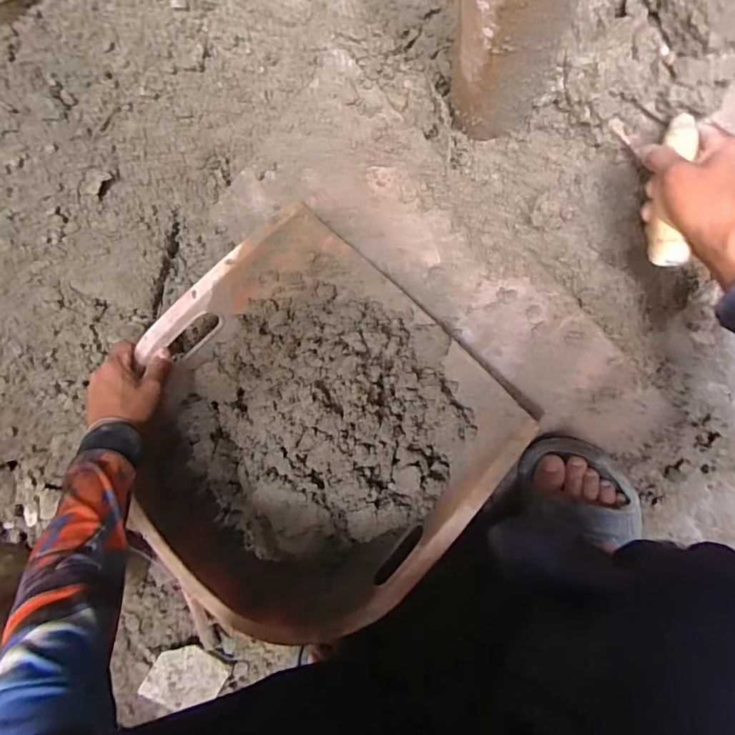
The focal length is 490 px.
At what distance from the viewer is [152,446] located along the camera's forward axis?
0.609 meters

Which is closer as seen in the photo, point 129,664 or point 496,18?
point 496,18

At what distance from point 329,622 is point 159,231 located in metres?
0.538

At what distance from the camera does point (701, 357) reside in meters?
0.517

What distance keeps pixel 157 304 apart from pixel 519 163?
1.695 feet

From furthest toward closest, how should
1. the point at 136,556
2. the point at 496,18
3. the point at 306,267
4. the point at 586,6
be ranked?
1. the point at 136,556
2. the point at 306,267
3. the point at 586,6
4. the point at 496,18

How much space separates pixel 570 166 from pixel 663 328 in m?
0.200

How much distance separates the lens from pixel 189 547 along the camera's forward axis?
577 mm

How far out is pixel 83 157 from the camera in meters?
0.643

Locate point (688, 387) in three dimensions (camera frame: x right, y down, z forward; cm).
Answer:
(34.2, 2.1, 52.4)

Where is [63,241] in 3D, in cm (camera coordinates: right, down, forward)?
(-40.8, -17.0, 66.3)

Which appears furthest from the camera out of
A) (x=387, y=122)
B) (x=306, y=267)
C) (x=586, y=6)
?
(x=306, y=267)

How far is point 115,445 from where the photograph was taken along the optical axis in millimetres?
492

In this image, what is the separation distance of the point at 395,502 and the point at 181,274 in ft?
1.471

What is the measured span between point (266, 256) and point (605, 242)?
15.17 inches

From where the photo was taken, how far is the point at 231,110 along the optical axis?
2.016 feet

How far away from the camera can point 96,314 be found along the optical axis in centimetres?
71.3

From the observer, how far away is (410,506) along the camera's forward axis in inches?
21.57

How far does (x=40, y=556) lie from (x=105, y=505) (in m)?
0.065

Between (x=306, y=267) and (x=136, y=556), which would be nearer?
(x=306, y=267)

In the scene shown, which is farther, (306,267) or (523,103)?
(306,267)

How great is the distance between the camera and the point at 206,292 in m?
0.583

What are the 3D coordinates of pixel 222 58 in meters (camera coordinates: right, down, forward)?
(-0.177, -0.378, 0.603)
